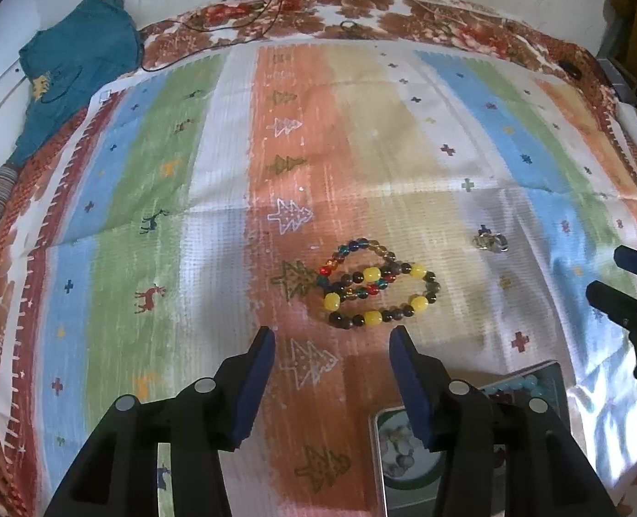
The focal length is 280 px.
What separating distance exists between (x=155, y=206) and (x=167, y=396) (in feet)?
0.638

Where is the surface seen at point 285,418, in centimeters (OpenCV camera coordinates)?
(-2.5, 11.5, 17.9)

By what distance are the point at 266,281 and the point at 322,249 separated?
0.056 m

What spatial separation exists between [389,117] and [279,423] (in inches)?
14.14

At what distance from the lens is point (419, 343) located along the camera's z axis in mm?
210

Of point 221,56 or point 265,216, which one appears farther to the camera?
point 221,56

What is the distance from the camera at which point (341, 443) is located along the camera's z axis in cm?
17.3

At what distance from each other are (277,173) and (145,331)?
20.3 centimetres

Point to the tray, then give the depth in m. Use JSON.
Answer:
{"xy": [552, 373], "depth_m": 0.134}

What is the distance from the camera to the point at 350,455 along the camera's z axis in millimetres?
169

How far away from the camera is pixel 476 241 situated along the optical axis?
24.6 centimetres

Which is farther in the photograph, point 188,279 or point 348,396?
point 188,279

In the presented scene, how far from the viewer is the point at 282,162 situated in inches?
11.50

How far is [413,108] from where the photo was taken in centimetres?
33.8

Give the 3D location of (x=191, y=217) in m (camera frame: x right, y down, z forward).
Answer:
(-0.126, -0.041, 0.259)

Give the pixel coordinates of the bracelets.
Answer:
(375, 283)

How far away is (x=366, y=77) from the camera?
1.233ft

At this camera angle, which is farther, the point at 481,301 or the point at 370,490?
the point at 481,301

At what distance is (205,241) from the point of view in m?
0.248
